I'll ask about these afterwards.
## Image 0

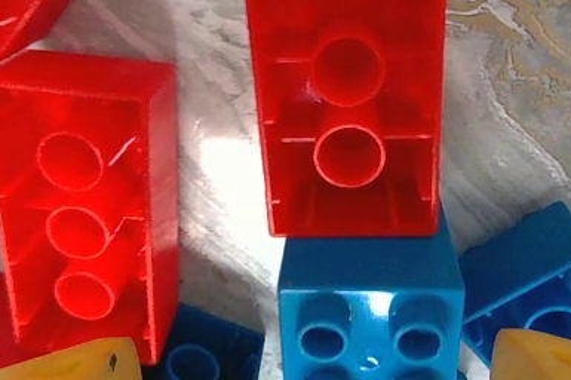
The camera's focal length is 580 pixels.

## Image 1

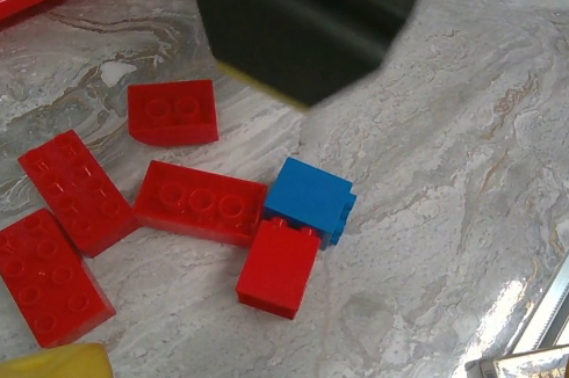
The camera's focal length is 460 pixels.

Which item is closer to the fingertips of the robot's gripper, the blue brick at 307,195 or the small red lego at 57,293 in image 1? the blue brick
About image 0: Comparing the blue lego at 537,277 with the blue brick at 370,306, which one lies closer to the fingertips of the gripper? the blue brick
